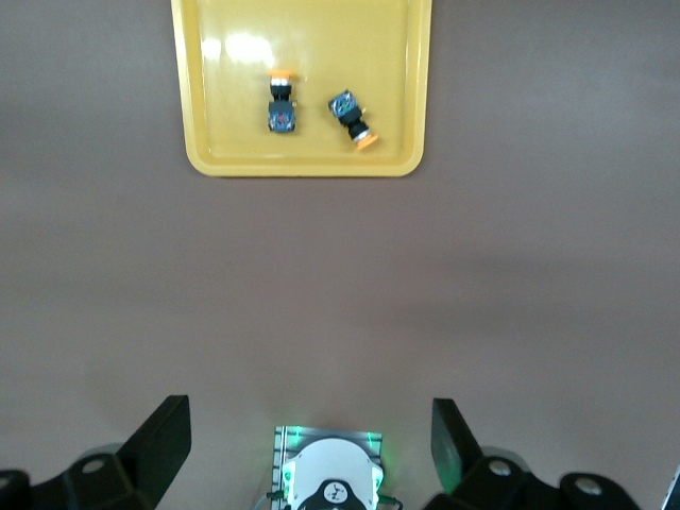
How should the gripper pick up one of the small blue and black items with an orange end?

It should close gently around the item's middle and lift it straight up, without bumping the other one nearby.

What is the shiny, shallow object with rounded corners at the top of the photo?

It is a plastic-looking tray.

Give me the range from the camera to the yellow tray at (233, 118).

Roughly 591 millimetres.

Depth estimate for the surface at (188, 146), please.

Roughly 573 millimetres.

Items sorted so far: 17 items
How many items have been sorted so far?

So far, 17 items have been sorted.

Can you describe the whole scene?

A yellow tray holding two small blue, black and orange items sits on a plain grey surface. Black gripper parts reach in from the bottom corners, with a white rounded device lit by green light between them.

